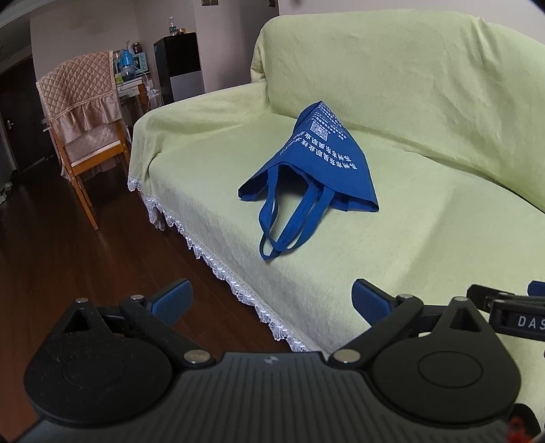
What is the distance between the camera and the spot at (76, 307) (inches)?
3.0 in
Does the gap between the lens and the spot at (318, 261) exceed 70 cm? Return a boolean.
false
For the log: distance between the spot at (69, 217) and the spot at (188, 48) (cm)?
193.3 cm
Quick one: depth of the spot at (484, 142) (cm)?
47.9 cm
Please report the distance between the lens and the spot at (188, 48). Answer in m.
1.996 m
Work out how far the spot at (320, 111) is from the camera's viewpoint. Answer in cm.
59.8 cm
